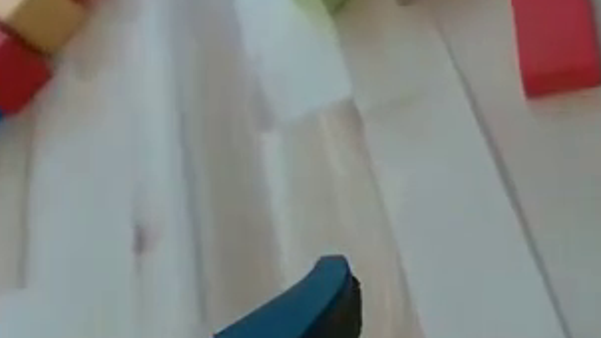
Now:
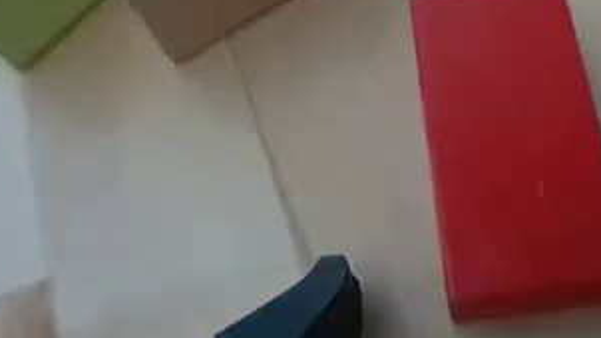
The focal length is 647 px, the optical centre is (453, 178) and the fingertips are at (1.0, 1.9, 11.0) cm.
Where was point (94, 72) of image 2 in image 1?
[363, 14]
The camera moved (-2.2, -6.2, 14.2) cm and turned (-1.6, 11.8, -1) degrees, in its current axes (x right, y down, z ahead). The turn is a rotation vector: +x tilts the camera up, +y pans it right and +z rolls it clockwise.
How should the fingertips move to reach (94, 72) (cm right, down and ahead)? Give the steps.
Match in image 1: (363, 14)
Lens distortion: small
With the camera's turn undone = (363, 14) rotated by (1.6, -11.8, 1) degrees = (223, -17)
Shift in x = 223 - 94 = 129 px
Pixels from centre = 223 - 453 = -230 px
Depth = (focal length * move right - pixels from centre * move ahead) / shift = (647 * (-2.2) - (-230) * 14.2) / 129 = (-1423.4 - (-3266)) / 129 = 1842.6 / 129 = 14.3 cm
Right of the camera = (x - centre x) * depth / focal length = (94 - 453) * 14.3 / 647 = -7.9 cm
Down from the camera = (y - centre y) * depth / focal length = (72 - 178) * 14.3 / 647 = -2.3 cm
From the fingertips = (right, down, depth) - fingertips = (-7.9, -2.3, 14.3) - (1.0, 1.9, 11.0) = (-8.9, -4.2, 3.3) cm
Between the fingers? no
